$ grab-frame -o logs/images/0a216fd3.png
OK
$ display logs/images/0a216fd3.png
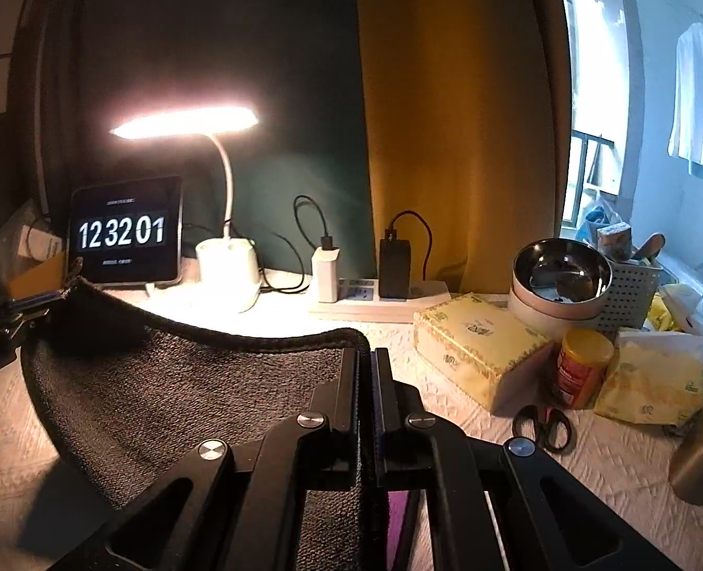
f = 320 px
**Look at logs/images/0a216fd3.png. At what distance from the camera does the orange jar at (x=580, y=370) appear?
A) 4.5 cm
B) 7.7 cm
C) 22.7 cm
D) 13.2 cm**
C) 22.7 cm

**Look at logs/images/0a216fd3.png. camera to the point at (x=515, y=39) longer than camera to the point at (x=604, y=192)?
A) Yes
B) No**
B) No

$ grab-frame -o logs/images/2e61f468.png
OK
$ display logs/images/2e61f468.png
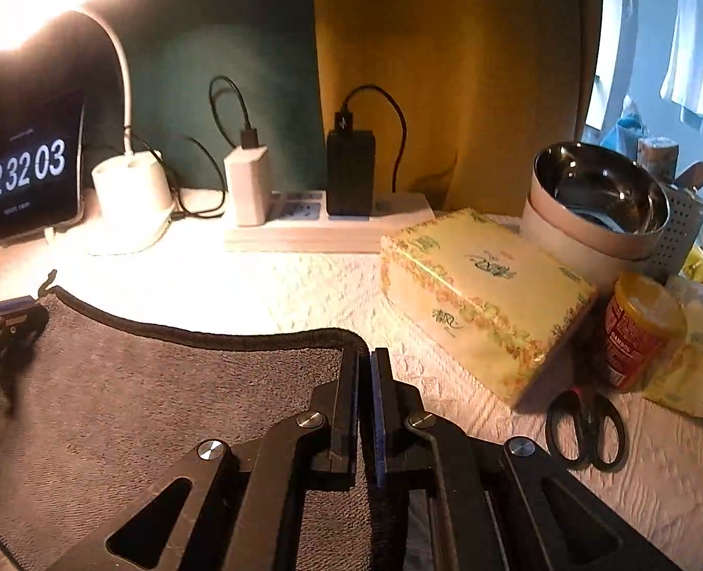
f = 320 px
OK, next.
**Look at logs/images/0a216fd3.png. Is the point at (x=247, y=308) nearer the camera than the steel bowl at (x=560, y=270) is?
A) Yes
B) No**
B) No

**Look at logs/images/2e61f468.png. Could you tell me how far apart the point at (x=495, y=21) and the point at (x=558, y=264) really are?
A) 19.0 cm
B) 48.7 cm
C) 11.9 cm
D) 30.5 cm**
A) 19.0 cm

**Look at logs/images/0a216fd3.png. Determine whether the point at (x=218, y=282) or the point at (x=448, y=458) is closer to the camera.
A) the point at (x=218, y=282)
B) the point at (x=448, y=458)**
B) the point at (x=448, y=458)

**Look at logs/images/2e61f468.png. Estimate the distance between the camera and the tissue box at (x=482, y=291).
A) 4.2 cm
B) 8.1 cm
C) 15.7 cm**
C) 15.7 cm

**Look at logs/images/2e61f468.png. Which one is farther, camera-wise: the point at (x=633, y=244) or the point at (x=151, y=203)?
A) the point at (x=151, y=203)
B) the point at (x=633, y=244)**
A) the point at (x=151, y=203)

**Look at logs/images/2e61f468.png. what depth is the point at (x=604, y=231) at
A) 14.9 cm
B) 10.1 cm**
A) 14.9 cm

